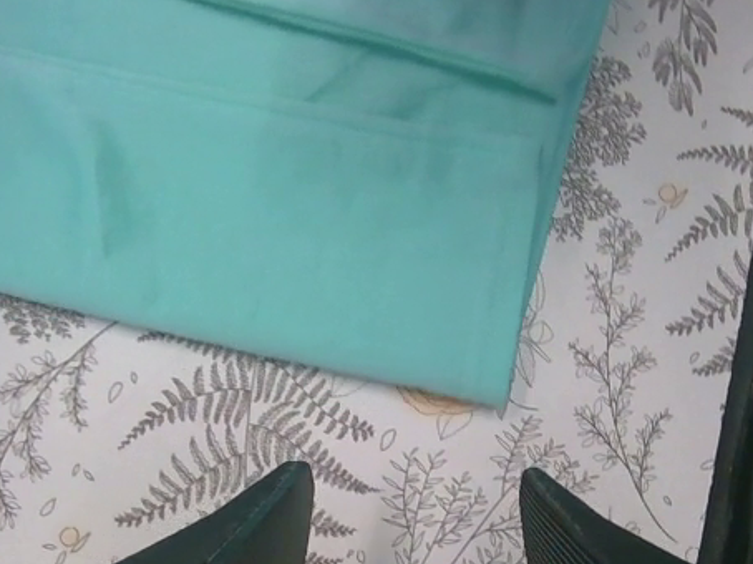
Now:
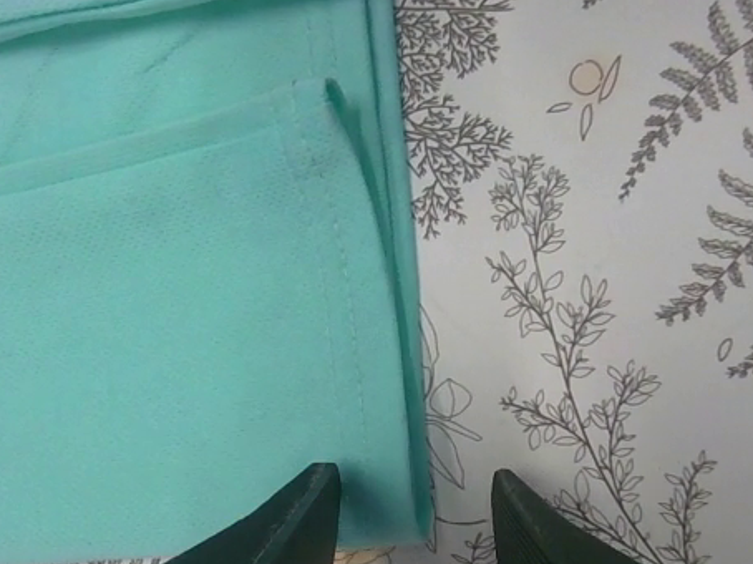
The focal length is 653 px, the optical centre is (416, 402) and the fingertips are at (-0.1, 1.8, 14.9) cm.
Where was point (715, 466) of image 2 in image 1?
[671, 418]
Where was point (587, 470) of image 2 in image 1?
[604, 398]
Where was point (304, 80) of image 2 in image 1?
[524, 138]
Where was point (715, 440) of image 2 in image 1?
[675, 404]
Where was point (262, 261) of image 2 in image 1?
[458, 222]
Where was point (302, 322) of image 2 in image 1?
[470, 262]
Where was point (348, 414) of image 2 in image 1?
[479, 321]
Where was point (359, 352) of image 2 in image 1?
[497, 289]
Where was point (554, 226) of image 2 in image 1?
[627, 261]
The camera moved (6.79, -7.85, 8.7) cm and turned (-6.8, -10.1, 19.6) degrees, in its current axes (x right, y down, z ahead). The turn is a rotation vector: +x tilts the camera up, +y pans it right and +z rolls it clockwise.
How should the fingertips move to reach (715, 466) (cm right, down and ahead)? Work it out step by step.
In image 1: (671, 418)
Lens distortion: small
With the camera's turn undone = (671, 418) rotated by (6.8, 10.1, -19.6) degrees = (793, 223)
Parallax in y = 223 - 466 = -243 px
Pixels from centre = 223 - 402 = -179 px
Depth = (focal length · move down - pixels from centre · move ahead) / parallax = (653 · (-7.85) - (-179) · 8.7) / (-243) = (-5126.05 - (-1557.3)) / (-243) = -3568.75 / (-243) = 14.7 cm
Right of the camera = (x - centre x) · depth / focal length = (715 - 416) · 14.7 / 653 = 6.7 cm
Down from the camera = (y - centre y) · depth / focal length = (466 - 402) · 14.7 / 653 = 1.4 cm
Offset = (right, down, depth) - fingertips = (6.7, 1.4, 14.7) - (-0.1, 1.8, 14.9) = (6.8, -0.4, -0.2) cm
Would the fingertips close on that exact spot? no
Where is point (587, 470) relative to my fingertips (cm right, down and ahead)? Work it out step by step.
In image 1: (604, 398)
Lens distortion: small
With the camera's turn undone = (604, 398) rotated by (6.8, 10.1, -19.6) degrees = (711, 229)
Parallax in y = 229 - 470 = -241 px
Pixels from centre = 229 - 402 = -173 px
Depth = (focal length · move down - pixels from centre · move ahead) / parallax = (653 · (-7.85) - (-173) · 8.7) / (-241) = (-5126.05 - (-1505.1)) / (-241) = -3620.95 / (-241) = 15.0 cm
Right of the camera = (x - centre x) · depth / focal length = (587 - 416) · 15.0 / 653 = 3.9 cm
Down from the camera = (y - centre y) · depth / focal length = (470 - 402) · 15.0 / 653 = 1.6 cm
Offset = (right, down, depth) - fingertips = (3.9, 1.6, 15.0) - (-0.1, 1.8, 14.9) = (4.0, -0.2, 0.1) cm
Would the fingertips close on that exact spot? maybe
